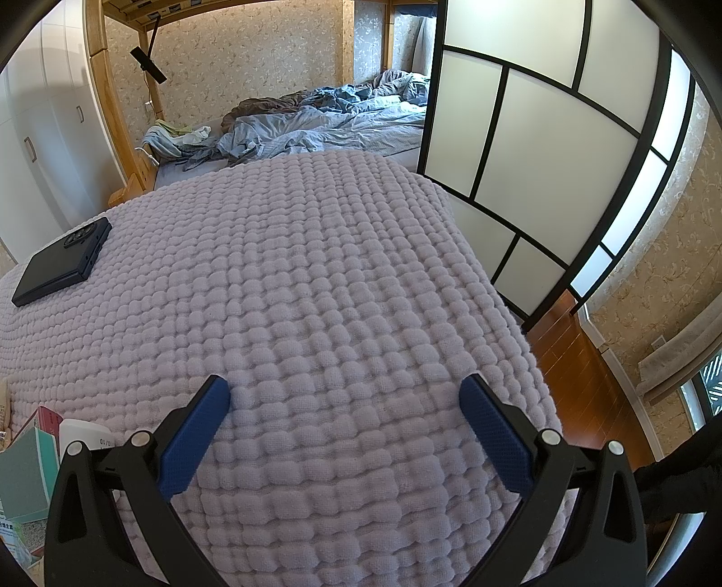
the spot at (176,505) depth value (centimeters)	7.8
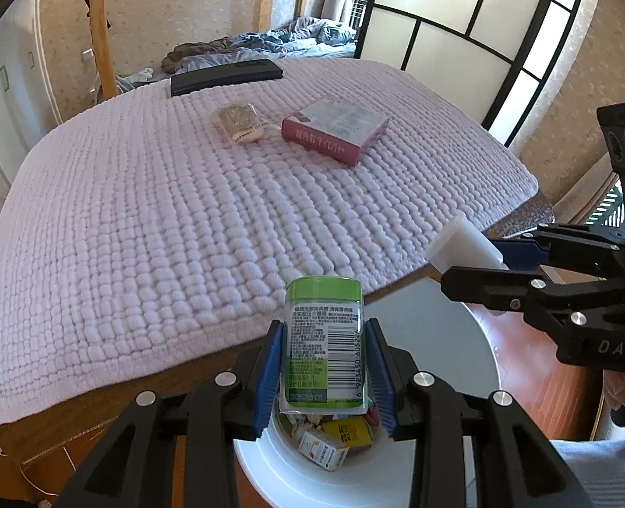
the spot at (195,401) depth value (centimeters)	6.2
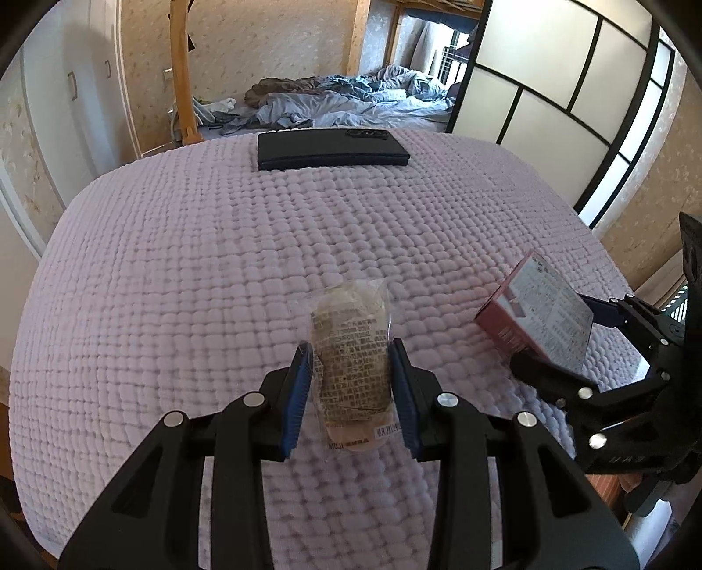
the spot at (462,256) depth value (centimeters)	20.3
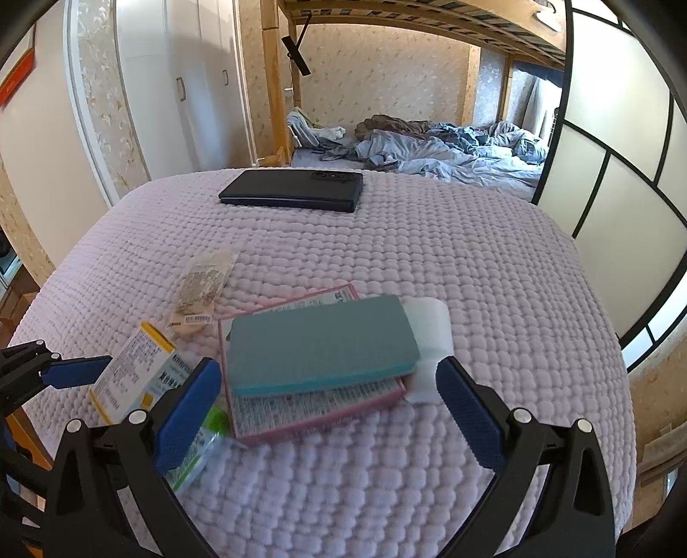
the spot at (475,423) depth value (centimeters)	7.2
